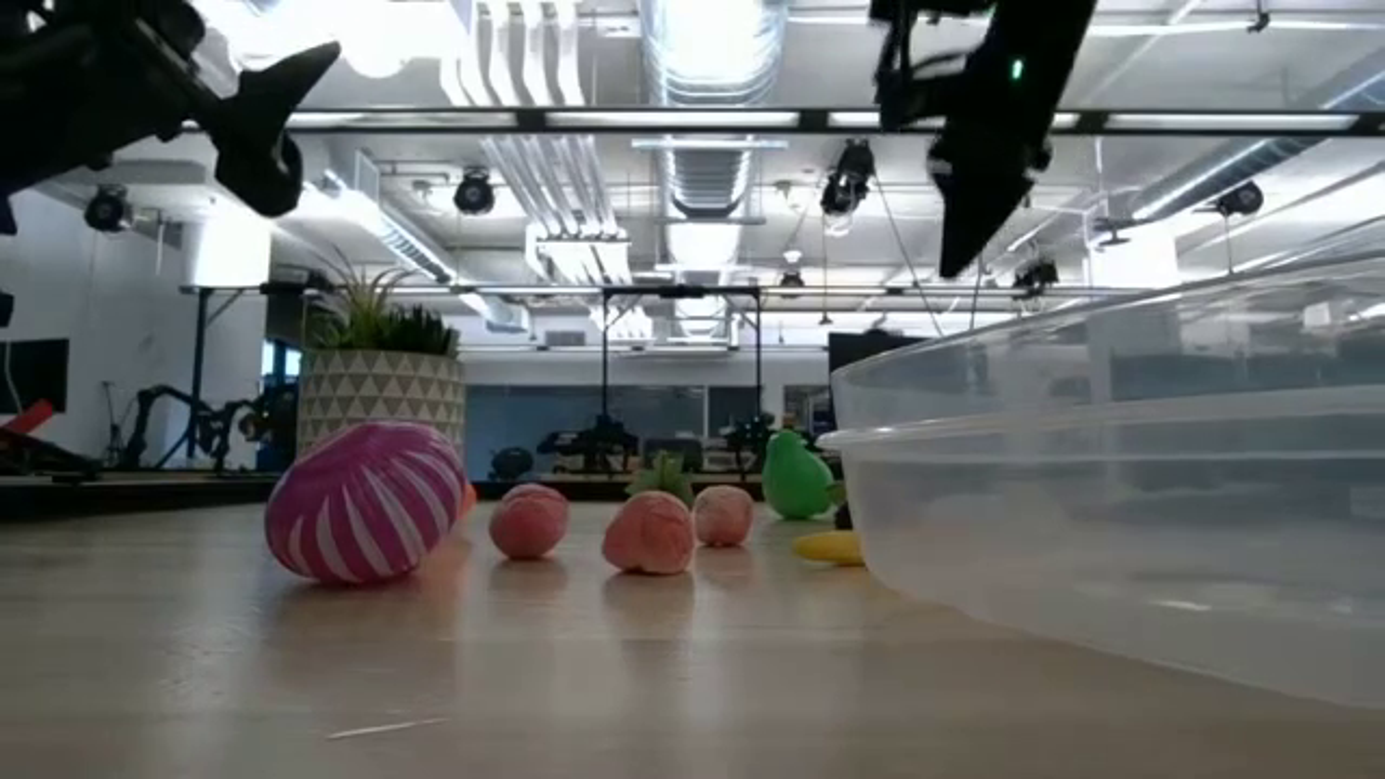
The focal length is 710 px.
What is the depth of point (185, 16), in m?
0.42
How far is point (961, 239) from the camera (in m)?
0.47
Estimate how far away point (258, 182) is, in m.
0.42
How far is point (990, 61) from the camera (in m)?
0.43
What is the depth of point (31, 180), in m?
0.39
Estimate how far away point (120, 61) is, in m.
0.37
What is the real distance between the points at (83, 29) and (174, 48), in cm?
6.1
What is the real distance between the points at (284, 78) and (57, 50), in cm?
9.9
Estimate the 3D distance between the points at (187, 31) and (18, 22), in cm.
7.7
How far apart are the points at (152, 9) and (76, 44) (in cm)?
5.6
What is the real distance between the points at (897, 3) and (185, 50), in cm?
43.0
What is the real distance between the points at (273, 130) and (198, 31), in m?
0.10
